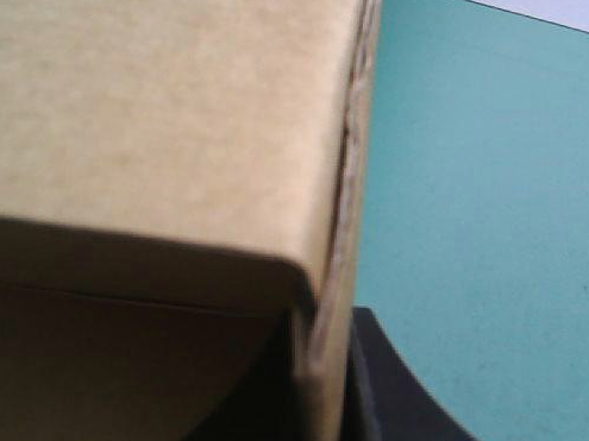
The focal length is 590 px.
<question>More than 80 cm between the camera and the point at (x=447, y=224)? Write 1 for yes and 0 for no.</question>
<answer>0</answer>
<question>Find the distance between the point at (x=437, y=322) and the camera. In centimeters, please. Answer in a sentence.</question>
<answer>The point at (x=437, y=322) has a depth from the camera of 27.7 cm.</answer>
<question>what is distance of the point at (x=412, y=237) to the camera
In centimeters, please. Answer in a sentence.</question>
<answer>The point at (x=412, y=237) has a depth from the camera of 30.5 cm.</answer>
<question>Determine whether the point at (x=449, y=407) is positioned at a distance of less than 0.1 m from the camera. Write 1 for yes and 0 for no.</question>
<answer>0</answer>
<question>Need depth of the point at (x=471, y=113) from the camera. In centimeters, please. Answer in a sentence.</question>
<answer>Seen from the camera, the point at (x=471, y=113) lies at a depth of 36.0 cm.</answer>
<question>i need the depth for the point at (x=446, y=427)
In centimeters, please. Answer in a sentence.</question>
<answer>The point at (x=446, y=427) lies at roughly 7.8 cm from the camera.</answer>
